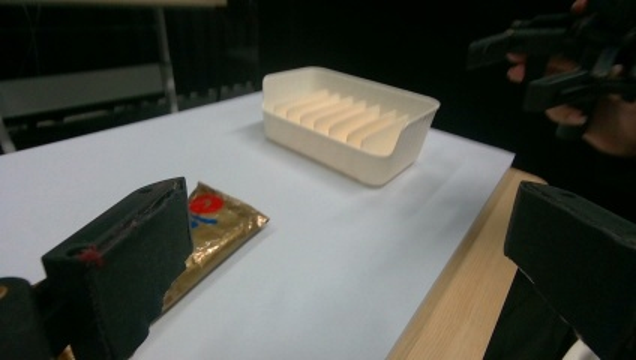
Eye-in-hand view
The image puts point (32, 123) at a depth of 182.7 cm.
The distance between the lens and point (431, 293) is 29.2 cm.
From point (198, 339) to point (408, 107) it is 39.6 cm.
